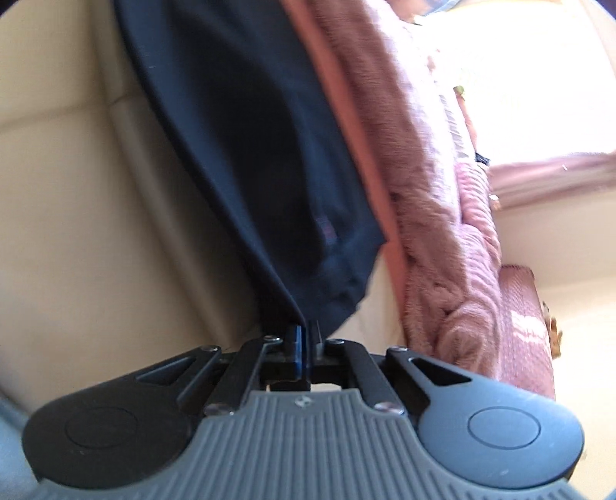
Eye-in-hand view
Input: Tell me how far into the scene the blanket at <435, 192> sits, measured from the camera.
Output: 49.1 cm
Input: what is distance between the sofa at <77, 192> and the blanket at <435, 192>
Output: 53.2 cm
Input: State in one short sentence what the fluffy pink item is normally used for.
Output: It is normally used to keep someone warm.
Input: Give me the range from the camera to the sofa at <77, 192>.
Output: 12.5 cm
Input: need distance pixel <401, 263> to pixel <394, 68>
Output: 36.6 cm
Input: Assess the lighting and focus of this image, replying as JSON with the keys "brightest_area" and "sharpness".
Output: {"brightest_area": "upper right, washed out", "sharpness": "somewhat soft or blurry"}
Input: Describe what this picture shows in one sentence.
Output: A dark gripper at the bottom of the view is over a cream padded surface, with a dark navy cloth and a fluffy pink blanket lying beyond it.
